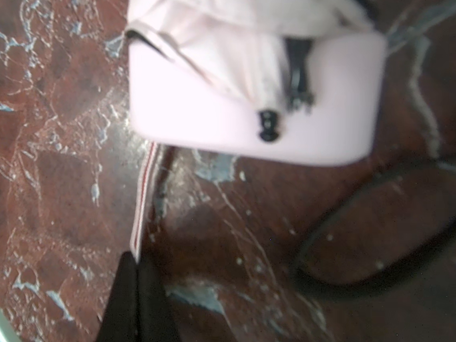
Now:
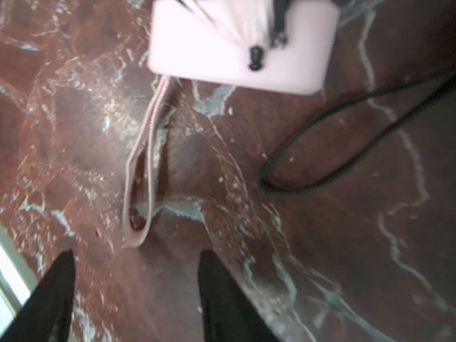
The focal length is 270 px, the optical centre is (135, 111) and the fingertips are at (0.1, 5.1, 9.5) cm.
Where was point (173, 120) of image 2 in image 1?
[173, 188]
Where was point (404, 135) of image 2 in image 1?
out of view
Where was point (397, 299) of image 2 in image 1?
out of view
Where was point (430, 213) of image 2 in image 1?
out of view
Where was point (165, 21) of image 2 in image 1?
[143, 74]
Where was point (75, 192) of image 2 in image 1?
[70, 270]
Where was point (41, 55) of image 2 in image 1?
[19, 116]
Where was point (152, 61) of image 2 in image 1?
[135, 123]
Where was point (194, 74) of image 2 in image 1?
[190, 142]
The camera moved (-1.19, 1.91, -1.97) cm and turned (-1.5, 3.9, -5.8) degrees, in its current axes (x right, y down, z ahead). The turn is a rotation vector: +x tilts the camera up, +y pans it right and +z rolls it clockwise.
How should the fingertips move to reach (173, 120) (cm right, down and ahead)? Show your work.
Match in image 1: (173, 188)
Lens distortion: small
Corrected for the turn = (173, 188) rotated by (1.5, -3.9, 5.8) degrees = (147, 182)
Disparity in y = 182 - 120 = 62 px
Pixels from centre = 182 - 111 = 71 px
Depth = (focal length * move down - pixels from centre * move ahead) / disparity = (270 * 1.91 - 71 * (-1.97)) / 62 = (515.7 - (-139.87)) / 62 = 655.57 / 62 = 10.6 cm
Right of the camera = (x - centre x) * depth / focal length = (173 - 135) * 10.6 / 270 = 1.5 cm
Down from the camera = (y - centre y) * depth / focal length = (120 - 111) * 10.6 / 270 = 0.4 cm
Offset = (right, down, depth) - fingertips = (1.5, 0.4, 10.6) - (0.1, 5.1, 9.5) = (1.4, -4.7, 1.1) cm
Between the fingers? no
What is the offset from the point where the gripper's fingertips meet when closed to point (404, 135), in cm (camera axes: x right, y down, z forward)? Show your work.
Match in image 1: out of view, so can't triangulate
Estimated depth ≈ 8.6 cm
Right of the camera = (x - centre x) * depth / focal length = (404 - 135) * 8.6 / 270 = 8.6 cm
Down from the camera = (y - centre y) * depth / focal length = (135 - 111) * 8.6 / 270 = 0.8 cm
Offset = (right, down, depth) - fingertips = (8.6, 0.8, 8.6) - (0.1, 5.1, 9.5) = (8.5, -4.3, -0.9) cm
Between the fingers? no
